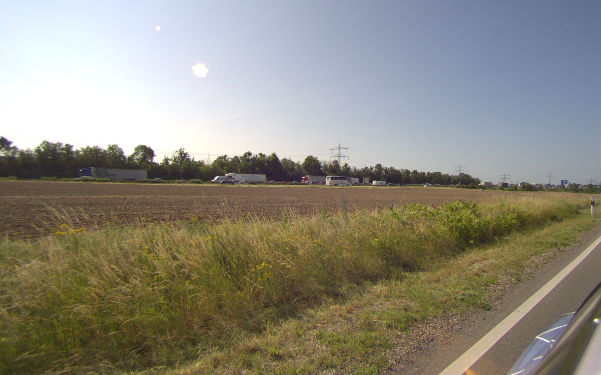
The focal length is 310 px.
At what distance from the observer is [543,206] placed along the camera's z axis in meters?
15.2

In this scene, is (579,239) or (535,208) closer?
(579,239)

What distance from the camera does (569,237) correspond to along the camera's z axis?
9176 mm

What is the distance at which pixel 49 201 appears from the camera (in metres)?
15.2

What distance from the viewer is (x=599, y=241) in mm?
8628

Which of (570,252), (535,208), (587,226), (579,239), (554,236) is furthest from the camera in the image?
(535,208)

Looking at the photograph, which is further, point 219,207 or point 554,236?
point 219,207

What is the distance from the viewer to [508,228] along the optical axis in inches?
423

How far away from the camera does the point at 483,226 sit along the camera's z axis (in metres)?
9.64

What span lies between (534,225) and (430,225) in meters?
7.87

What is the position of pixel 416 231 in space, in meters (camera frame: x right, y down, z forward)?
(2.87, 1.09, 7.41)

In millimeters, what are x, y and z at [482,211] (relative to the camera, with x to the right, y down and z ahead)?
(6852, 979, 11463)

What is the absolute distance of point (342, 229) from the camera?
22.2 ft

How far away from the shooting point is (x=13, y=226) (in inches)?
313

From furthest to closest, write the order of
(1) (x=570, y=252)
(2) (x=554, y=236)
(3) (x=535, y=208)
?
(3) (x=535, y=208) > (2) (x=554, y=236) > (1) (x=570, y=252)

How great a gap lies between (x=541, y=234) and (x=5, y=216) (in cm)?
1670

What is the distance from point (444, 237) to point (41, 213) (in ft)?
41.6

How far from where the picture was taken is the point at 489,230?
10023mm

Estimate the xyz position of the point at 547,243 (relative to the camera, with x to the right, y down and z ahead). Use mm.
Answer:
(6503, 1496, 8038)

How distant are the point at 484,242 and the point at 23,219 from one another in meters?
13.5

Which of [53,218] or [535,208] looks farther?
[535,208]

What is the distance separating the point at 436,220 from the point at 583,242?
3701mm

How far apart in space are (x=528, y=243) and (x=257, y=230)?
7.40 m
